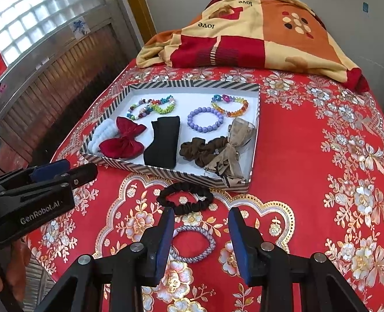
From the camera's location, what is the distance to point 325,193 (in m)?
0.211

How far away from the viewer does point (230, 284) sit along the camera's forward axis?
0.176m

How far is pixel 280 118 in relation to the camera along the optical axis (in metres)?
0.313

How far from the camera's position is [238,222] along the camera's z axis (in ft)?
0.322

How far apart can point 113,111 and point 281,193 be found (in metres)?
0.397

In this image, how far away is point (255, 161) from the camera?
0.885 ft

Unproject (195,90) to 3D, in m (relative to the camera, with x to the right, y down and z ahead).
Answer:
(0.006, -0.150, 0.393)

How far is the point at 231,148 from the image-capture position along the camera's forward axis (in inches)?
9.57

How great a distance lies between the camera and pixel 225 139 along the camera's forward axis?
10.63 inches

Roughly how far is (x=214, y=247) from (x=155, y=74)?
0.496 metres

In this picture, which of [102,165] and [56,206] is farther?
[102,165]

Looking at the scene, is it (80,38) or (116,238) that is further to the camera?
(80,38)

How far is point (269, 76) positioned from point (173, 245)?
1.432ft

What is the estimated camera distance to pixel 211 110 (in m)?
0.346

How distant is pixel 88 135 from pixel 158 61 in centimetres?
36.1

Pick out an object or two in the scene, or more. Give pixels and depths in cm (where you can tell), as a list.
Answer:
- tan bow [232,147]: 24.7 cm
- folded blanket [249,28]: 42.4 cm
- bench [298,164]: 25.0 cm
- grey-lilac beaded bracelet [196,244]
- striped-edged tray [250,147]
- black scrunchie [184,198]: 25.8 cm

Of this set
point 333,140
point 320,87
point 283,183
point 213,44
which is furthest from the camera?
point 213,44

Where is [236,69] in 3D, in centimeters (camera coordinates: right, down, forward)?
(11.8, -23.8, 44.0)
